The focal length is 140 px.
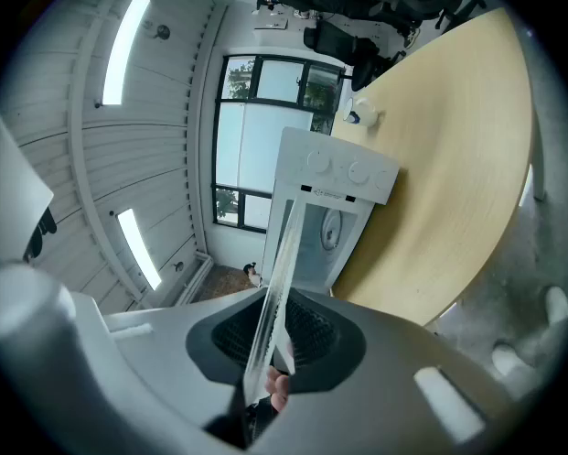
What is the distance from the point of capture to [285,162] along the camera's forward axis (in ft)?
0.735

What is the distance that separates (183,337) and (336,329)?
0.236 ft

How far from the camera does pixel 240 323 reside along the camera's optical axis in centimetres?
7.4

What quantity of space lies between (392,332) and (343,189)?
23.8 cm

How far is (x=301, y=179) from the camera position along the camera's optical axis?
0.788 feet

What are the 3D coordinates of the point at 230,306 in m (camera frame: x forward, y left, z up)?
(0.072, 0.032, -0.047)

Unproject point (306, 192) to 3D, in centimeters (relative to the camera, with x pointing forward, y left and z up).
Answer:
(28.3, -4.8, 7.3)

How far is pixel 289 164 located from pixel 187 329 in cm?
24.3

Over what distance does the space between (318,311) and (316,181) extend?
0.217 meters

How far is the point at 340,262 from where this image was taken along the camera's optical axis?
1.239 feet

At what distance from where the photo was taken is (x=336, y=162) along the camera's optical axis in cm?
21.5

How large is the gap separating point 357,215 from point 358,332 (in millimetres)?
298

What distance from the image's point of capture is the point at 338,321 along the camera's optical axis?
0.202 ft

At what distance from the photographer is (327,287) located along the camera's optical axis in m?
0.432

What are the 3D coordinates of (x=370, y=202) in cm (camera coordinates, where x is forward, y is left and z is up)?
(27.4, -19.2, 5.4)

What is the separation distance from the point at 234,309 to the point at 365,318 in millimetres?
73

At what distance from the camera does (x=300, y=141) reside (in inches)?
7.91

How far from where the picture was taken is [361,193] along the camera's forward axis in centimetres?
24.2
